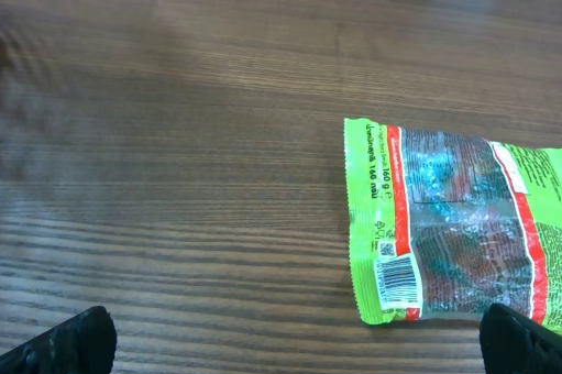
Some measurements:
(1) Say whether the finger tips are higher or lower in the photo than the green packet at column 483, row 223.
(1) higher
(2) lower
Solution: 2
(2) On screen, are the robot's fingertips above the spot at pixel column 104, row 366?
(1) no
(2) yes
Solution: 2
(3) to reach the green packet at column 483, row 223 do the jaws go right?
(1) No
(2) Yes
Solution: 2
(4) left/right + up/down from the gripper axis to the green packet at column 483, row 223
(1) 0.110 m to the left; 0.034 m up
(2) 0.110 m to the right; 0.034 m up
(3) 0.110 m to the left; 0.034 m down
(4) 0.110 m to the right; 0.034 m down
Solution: 4
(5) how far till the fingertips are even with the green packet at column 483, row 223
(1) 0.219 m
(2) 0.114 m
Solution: 2
